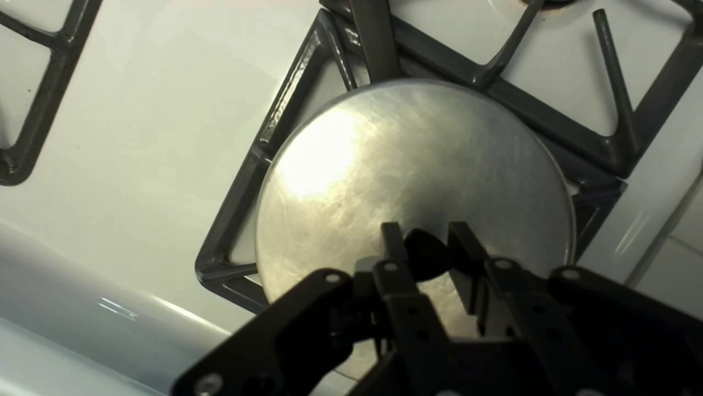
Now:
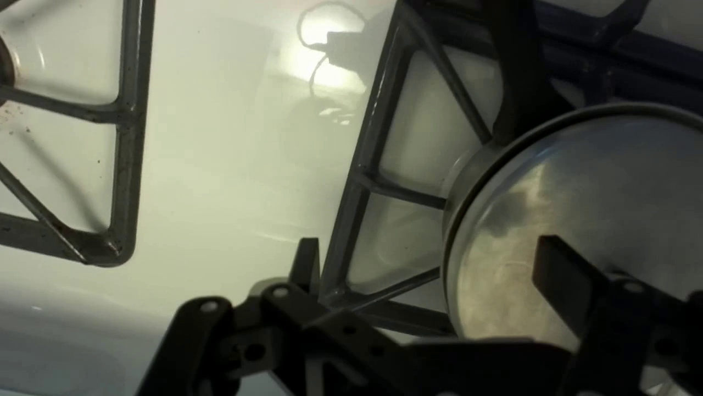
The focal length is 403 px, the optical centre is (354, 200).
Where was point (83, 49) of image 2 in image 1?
out of view
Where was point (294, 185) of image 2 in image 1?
[198, 147]
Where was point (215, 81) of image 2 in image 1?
[151, 36]
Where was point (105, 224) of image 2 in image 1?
[11, 142]
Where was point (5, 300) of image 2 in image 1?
out of view
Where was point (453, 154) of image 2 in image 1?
hidden
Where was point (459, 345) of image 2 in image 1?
on the gripper
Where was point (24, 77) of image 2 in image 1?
out of view
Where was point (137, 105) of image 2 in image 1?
[75, 39]
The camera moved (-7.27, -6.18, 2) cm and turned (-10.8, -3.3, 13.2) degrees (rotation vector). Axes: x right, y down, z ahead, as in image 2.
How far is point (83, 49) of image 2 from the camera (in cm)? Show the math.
In image 1: out of view, so can't triangulate
Depth ≈ 27.0 cm
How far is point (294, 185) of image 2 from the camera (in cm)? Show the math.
In image 1: (198, 147)
Lens distortion: small
Corrected for the turn = (198, 147) rotated by (10.8, 3.3, -13.2) degrees = (202, 105)
Parallax in x = 202 - 294 = -92 px
Pixels from centre = 202 - 354 = -152 px
Depth = (focal length × move right - pixels from centre × move ahead) / parallax = (403 × (-7.27) - (-152) × 2) / (-92) = (-2929.81 - (-304)) / (-92) = -2625.81 / (-92) = 28.5 cm
